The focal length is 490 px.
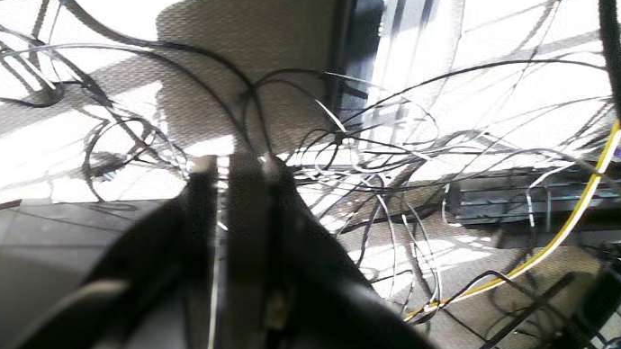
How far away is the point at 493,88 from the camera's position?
29.60 inches

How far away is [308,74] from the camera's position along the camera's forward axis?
69.1 centimetres

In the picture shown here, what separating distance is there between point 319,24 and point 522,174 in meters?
0.421

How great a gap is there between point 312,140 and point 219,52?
0.196 m

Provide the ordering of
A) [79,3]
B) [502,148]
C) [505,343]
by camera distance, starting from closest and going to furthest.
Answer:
1. [79,3]
2. [502,148]
3. [505,343]

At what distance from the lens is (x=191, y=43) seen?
2.132ft

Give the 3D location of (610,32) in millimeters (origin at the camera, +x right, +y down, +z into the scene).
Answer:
(123, -58, 234)

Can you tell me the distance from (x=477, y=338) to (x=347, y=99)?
30.66 inches

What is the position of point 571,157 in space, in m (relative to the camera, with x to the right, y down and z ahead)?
(0.396, -0.021, 0.837)

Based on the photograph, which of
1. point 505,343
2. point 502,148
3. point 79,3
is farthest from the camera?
point 505,343

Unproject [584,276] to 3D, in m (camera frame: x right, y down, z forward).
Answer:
(0.536, 0.208, 1.056)

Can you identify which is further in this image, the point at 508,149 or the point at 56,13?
the point at 508,149

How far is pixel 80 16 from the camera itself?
0.608 metres

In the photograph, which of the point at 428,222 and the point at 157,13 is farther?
the point at 428,222

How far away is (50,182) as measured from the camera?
2.503ft

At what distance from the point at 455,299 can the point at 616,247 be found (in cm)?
29.7

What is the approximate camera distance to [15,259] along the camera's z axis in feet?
2.193

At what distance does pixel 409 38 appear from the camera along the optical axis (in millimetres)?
647

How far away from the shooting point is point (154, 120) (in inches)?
28.14

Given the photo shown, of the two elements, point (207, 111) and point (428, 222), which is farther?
point (428, 222)

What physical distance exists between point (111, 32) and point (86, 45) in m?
0.040

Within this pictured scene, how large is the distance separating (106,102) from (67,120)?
0.240 ft

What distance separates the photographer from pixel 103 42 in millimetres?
632
